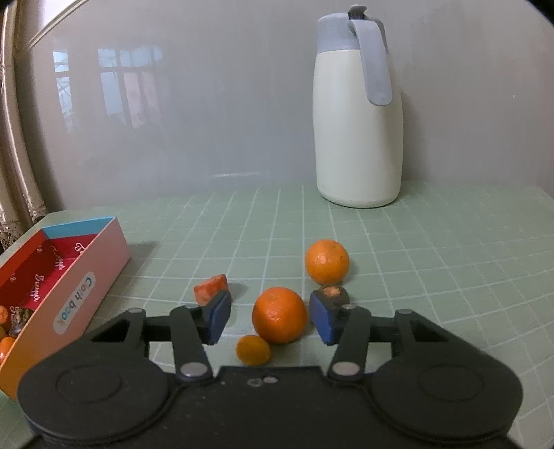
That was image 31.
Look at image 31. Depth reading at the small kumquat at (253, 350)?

14.9 centimeters

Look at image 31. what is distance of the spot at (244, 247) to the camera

28.1 centimeters

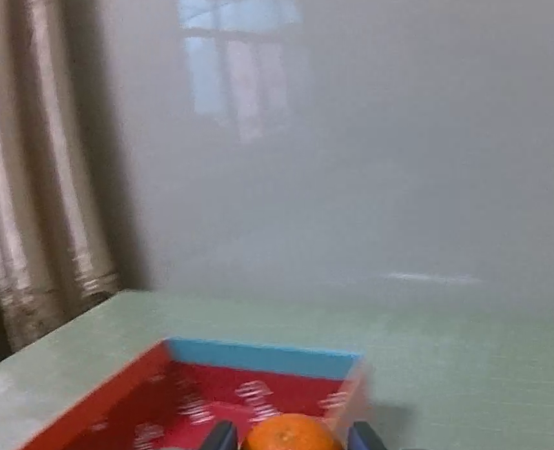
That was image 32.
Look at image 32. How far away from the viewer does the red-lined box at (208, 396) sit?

35.9 centimeters

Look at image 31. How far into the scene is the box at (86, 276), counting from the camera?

20.0 centimeters

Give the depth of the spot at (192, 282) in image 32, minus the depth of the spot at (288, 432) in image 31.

65.4 centimeters

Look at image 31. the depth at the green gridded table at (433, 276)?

20.1 centimeters

